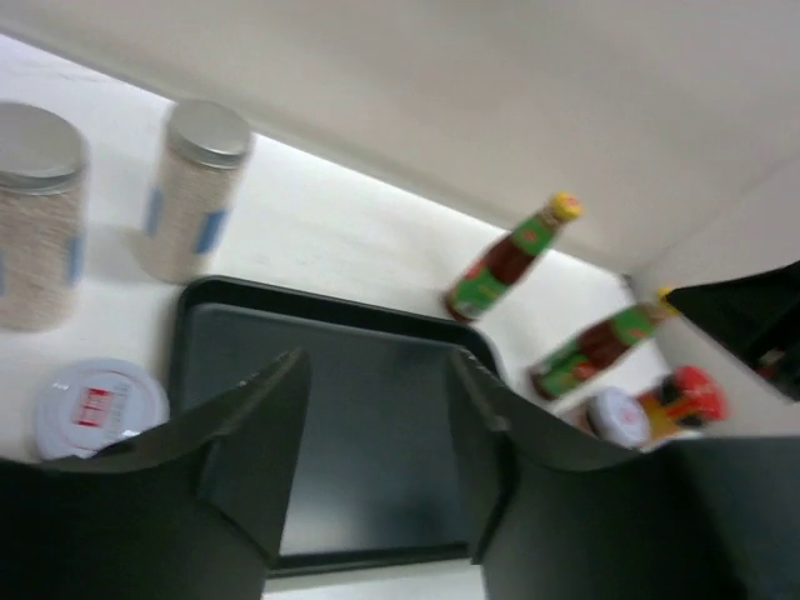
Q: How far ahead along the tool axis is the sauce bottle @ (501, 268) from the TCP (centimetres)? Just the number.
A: 28.7
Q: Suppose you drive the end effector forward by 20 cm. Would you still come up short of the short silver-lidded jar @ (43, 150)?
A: no
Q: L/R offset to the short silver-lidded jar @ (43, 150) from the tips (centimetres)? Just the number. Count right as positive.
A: -18.2
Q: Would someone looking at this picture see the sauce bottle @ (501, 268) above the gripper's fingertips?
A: yes
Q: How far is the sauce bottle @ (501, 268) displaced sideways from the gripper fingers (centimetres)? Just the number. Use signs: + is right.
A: 12.5
